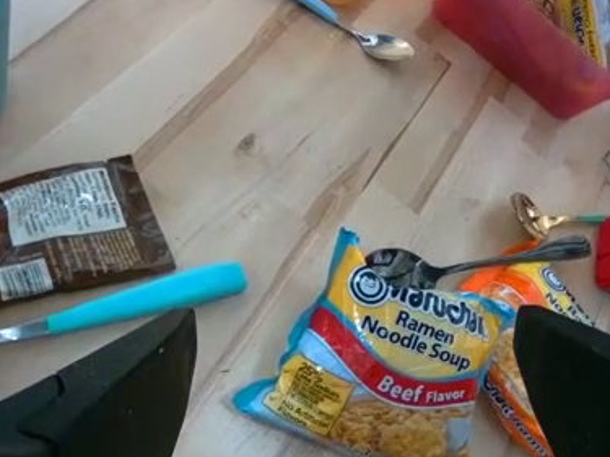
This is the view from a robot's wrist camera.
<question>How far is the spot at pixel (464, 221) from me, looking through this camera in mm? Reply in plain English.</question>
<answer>Seen from the camera, the spot at pixel (464, 221) lies at a depth of 400 millimeters.</answer>
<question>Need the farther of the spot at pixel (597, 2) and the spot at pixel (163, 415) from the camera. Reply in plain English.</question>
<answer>Of the spot at pixel (597, 2) and the spot at pixel (163, 415), the more remote from the camera is the spot at pixel (597, 2).</answer>
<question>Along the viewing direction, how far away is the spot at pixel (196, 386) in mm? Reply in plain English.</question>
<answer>Along the camera's viewing axis, the spot at pixel (196, 386) is 290 millimeters out.</answer>
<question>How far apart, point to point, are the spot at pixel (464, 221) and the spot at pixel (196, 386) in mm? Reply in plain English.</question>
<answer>The actual distance between the spot at pixel (464, 221) and the spot at pixel (196, 386) is close to 231 millimeters.</answer>
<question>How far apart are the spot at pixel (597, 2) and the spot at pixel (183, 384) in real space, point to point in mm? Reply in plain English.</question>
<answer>The vector from the spot at pixel (597, 2) to the spot at pixel (183, 384) has a length of 466 millimeters.</answer>
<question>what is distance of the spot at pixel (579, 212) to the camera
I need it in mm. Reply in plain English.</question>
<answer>Measured from the camera, the spot at pixel (579, 212) is 448 millimeters away.</answer>
